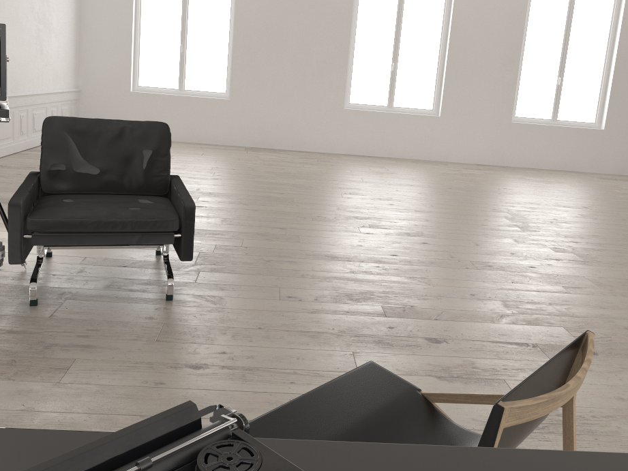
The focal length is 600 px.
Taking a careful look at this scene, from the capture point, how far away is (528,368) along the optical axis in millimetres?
3108

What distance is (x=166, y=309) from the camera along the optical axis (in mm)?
3446

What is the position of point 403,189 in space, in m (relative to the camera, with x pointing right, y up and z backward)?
(1.17, 0.61, -7.87)

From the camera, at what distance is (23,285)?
11.8 ft

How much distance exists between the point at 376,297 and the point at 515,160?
27.0ft

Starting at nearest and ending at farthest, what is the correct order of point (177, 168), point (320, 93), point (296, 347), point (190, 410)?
1. point (190, 410)
2. point (296, 347)
3. point (177, 168)
4. point (320, 93)

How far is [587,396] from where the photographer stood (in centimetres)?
288

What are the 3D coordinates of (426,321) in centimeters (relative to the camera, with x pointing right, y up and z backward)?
(66, -50, -359)

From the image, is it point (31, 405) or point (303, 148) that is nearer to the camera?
point (31, 405)

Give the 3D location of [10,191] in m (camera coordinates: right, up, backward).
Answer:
(-2.96, 0.43, -5.88)

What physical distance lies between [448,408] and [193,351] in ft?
3.98

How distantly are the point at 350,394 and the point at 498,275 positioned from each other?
117 inches

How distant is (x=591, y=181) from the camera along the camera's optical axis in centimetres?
1008

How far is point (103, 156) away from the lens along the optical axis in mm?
3909

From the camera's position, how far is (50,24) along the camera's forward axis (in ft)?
28.9

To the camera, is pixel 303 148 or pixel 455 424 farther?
pixel 303 148

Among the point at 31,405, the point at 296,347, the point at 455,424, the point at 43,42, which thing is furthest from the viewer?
the point at 43,42

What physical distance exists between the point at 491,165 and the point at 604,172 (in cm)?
220

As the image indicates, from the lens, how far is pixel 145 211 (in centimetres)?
342

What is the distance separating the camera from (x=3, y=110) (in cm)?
351

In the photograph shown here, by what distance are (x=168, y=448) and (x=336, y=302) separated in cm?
316

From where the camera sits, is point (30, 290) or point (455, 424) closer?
point (455, 424)

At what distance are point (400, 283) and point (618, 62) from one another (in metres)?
8.97
